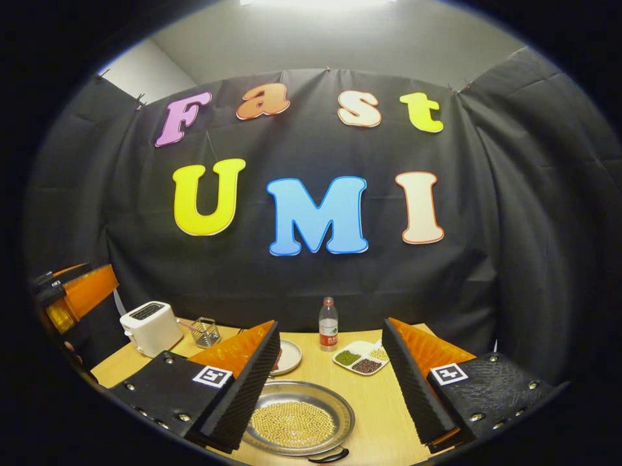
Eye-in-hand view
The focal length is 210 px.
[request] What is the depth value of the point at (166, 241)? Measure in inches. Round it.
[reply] About 28 in.
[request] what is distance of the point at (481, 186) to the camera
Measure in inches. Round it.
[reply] About 25 in.
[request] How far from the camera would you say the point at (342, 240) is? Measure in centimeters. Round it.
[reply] About 73 cm.
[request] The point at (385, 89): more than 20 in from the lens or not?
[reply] Yes.
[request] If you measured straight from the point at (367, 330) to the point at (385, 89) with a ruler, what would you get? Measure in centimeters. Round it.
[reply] About 124 cm.
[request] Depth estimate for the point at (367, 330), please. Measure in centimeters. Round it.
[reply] About 71 cm.
